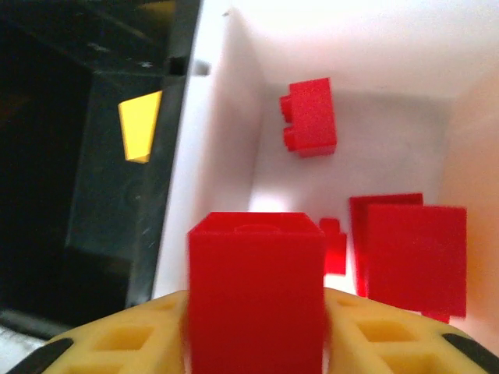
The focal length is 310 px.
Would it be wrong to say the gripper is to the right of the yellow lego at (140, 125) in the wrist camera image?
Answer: No.
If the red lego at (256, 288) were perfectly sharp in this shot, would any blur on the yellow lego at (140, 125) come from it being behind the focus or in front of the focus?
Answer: Behind the focus.
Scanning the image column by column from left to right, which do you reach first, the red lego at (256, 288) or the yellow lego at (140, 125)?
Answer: The yellow lego.
